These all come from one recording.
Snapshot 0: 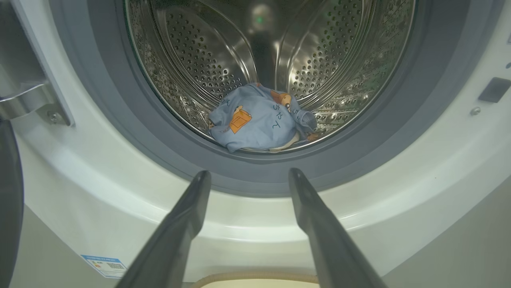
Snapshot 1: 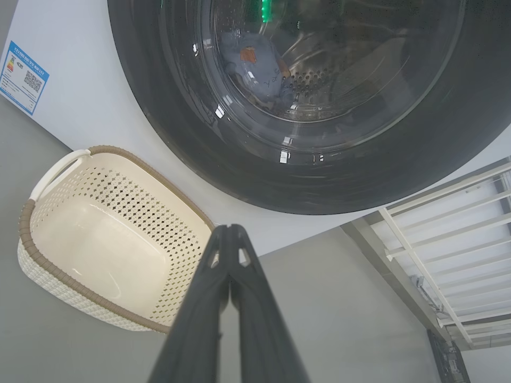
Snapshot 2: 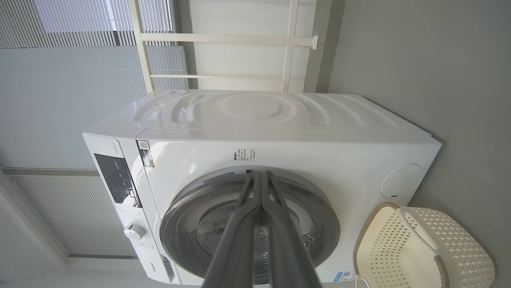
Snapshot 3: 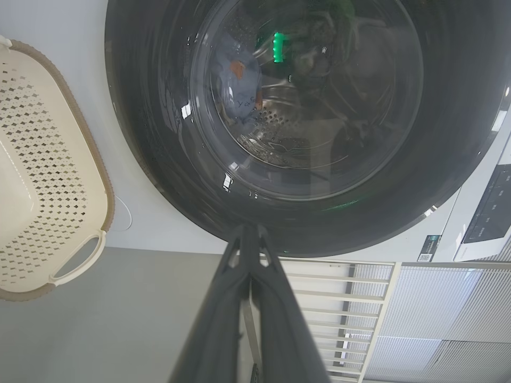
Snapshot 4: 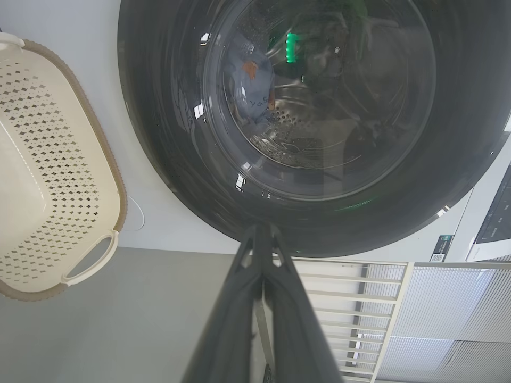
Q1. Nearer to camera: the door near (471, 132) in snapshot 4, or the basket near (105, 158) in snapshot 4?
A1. door

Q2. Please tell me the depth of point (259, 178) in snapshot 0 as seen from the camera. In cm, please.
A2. 23.4

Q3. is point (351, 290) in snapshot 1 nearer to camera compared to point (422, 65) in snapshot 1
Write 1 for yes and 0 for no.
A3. 0

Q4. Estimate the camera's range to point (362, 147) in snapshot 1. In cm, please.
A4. 35.7

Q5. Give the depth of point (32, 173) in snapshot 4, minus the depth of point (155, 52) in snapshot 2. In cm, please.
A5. -60.6

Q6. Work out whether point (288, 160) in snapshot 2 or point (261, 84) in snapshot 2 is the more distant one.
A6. point (261, 84) in snapshot 2

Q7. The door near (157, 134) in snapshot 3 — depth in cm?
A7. 34.0

